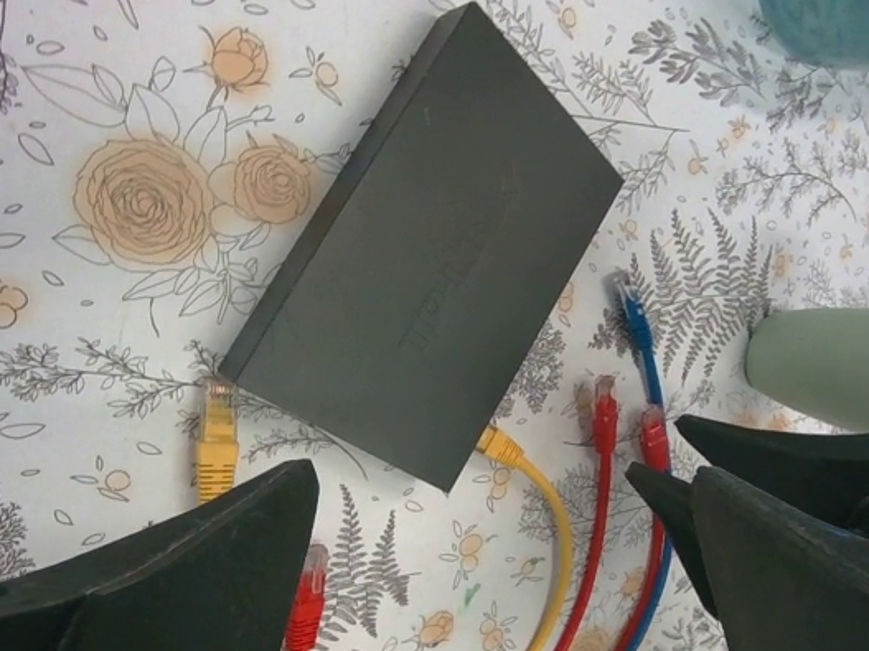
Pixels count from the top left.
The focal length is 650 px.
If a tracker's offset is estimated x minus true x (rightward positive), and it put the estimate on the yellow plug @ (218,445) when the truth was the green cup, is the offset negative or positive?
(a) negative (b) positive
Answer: a
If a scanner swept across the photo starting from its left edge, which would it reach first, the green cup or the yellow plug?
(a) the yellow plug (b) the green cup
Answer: a
